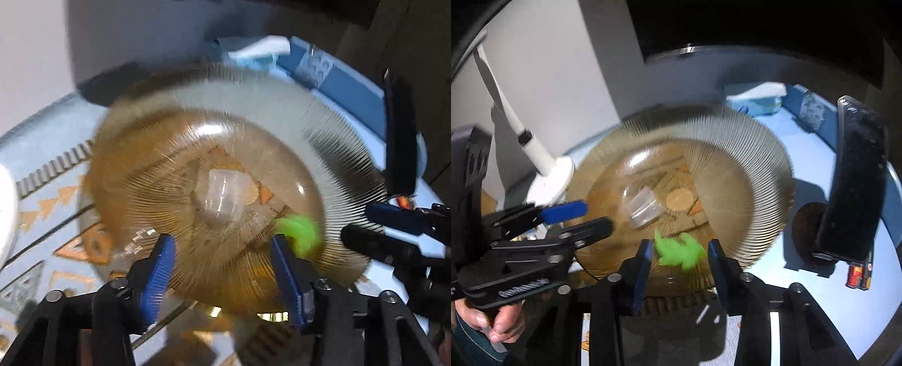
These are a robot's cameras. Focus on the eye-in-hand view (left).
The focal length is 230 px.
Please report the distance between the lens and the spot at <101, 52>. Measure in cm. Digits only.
24.4

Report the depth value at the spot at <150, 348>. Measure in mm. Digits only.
138

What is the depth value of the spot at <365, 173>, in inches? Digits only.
8.3

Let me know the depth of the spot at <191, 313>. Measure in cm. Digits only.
16.3

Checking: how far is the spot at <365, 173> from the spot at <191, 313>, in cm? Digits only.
21.4

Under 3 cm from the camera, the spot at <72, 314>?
no

